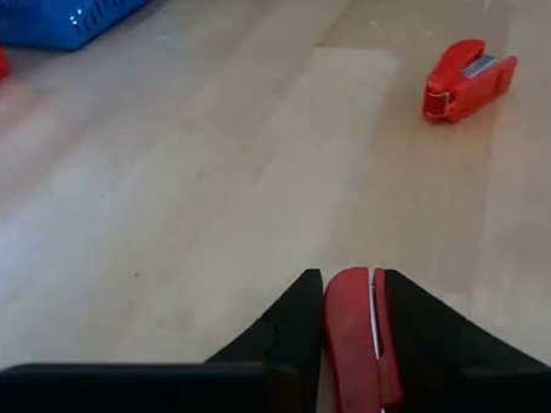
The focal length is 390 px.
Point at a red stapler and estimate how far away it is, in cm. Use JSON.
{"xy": [471, 77], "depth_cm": 13.2}
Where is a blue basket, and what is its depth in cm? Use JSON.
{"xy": [58, 24], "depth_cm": 22.1}
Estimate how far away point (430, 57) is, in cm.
16.2
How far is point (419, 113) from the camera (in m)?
0.141
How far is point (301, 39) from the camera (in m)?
0.189
